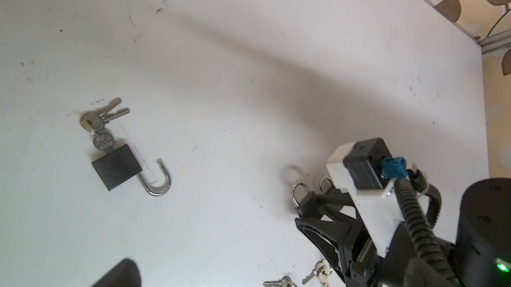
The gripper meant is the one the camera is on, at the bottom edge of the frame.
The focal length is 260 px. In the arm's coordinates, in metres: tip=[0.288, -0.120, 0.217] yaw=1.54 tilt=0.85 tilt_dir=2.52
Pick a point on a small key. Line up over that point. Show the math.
Small key: pixel (286, 285)
Spot straight below the gripper: (159, 219)
Offset right in the picture: about 0.153 m
Offset up in the picture: about -0.083 m
Picture right, in the arm's axes = (cos(yaw), sin(yaw)) = (cos(1.54), sin(1.54)) = (0.031, 1.000)
Picture up, in the arm's axes = (-sin(yaw), cos(yaw)) = (-1.000, 0.031)
Move = offset right * picture right + offset up * picture up = 0.153 * (0.031, 1.000) + (-0.083) * (-1.000, 0.031) = (0.088, 0.150) m
New position = tip + move = (0.288, -0.120) + (0.088, 0.150) = (0.376, 0.030) m
Distance to move = sqrt(0.088^2 + 0.150^2) = 0.174 m
Lined up to begin with (within 0.02 m)? 0.174 >= 0.02, so no
